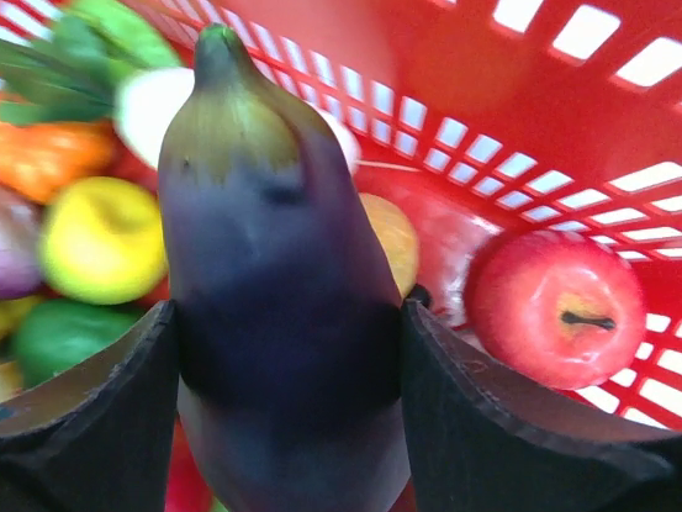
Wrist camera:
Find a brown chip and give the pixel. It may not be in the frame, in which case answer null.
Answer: null
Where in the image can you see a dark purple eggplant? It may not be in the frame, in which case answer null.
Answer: (280, 244)
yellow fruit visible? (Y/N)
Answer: Y
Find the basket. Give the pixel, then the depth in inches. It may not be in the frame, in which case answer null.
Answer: (636, 22), 4.3 inches
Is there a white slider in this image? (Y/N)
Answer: N
